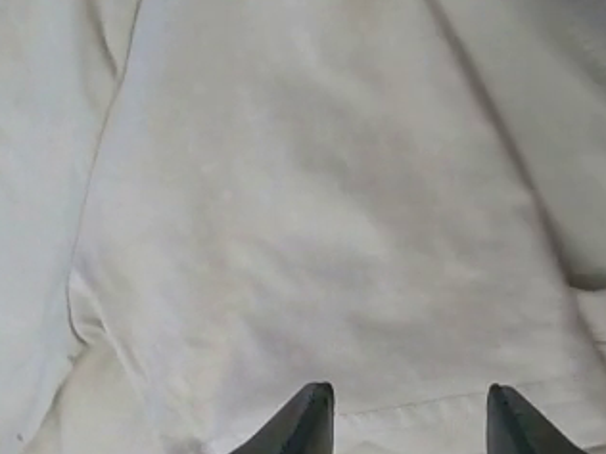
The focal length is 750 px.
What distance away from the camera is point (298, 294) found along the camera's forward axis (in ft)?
0.789

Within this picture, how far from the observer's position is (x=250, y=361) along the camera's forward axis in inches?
10.37

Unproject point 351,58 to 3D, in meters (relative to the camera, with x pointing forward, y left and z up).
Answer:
(0.203, -0.013, 0.044)

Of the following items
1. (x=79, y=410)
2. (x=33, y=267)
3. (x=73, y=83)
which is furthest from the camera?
(x=79, y=410)

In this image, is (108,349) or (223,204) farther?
(108,349)

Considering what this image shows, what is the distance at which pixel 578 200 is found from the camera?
18.1cm

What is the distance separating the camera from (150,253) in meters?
0.275

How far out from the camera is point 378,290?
0.721 ft

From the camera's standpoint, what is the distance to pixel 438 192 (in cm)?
20.1

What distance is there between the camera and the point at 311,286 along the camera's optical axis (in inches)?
9.27

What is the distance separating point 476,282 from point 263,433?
0.332ft

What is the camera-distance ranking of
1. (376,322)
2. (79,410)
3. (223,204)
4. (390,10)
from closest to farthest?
(390,10)
(376,322)
(223,204)
(79,410)

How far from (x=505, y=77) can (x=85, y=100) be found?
150 millimetres

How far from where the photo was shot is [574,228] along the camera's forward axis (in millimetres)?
183

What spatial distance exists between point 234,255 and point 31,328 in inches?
5.29

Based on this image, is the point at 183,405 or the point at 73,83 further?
the point at 183,405

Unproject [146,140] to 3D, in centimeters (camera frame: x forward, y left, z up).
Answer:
(25.8, 5.0, 2.7)

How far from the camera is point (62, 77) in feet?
0.890

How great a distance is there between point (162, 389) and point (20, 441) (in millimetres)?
136

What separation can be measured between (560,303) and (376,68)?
0.256 ft

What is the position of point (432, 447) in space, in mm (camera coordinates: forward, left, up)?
(231, -41, -70)

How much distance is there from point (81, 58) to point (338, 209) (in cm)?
10.5
